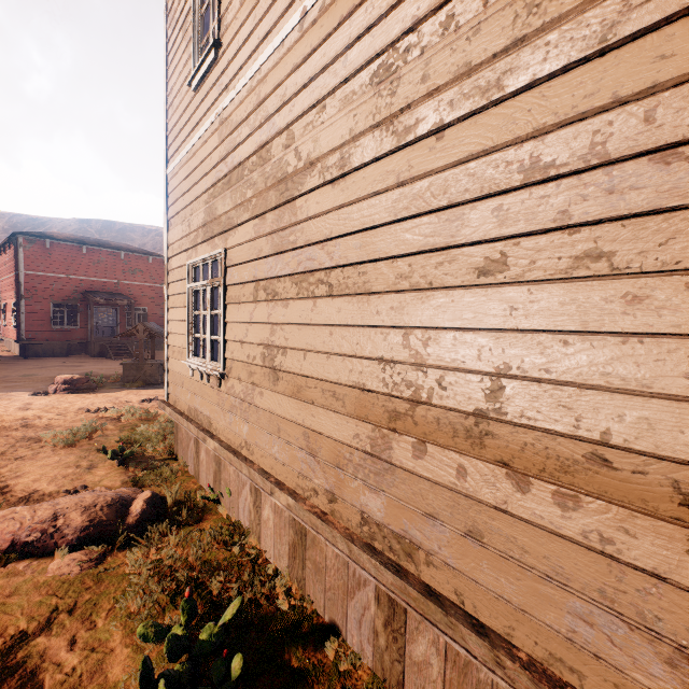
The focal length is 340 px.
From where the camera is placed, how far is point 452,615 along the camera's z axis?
175 centimetres

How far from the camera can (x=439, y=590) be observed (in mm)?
1901

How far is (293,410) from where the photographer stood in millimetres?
3014

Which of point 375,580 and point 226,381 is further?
point 226,381

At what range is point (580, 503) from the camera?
55.0 inches

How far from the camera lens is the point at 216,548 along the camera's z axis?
3.74 metres

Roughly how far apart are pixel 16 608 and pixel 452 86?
16.5 feet

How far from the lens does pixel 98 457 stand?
6.19 m

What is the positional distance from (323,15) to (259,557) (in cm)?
493

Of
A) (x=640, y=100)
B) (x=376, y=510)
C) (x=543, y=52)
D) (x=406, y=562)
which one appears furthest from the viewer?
(x=376, y=510)

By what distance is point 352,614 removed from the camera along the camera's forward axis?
2637mm

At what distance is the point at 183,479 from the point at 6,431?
5.21 meters

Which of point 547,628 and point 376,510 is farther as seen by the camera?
point 376,510

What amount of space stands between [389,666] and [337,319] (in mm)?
2424

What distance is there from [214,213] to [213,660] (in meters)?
4.36

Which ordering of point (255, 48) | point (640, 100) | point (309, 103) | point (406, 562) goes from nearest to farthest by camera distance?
point (640, 100) → point (406, 562) → point (309, 103) → point (255, 48)

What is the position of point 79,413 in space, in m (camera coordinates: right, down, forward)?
(-6.88, 1.80, 8.93)

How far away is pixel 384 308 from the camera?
2182 mm

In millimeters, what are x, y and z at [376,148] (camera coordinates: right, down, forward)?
(203, -1259, 2207)

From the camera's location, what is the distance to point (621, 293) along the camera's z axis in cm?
129

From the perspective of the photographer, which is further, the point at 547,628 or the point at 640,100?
the point at 547,628

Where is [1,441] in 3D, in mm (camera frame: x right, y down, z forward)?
(-6773, 1924, 6805)

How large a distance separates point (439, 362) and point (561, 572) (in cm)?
104
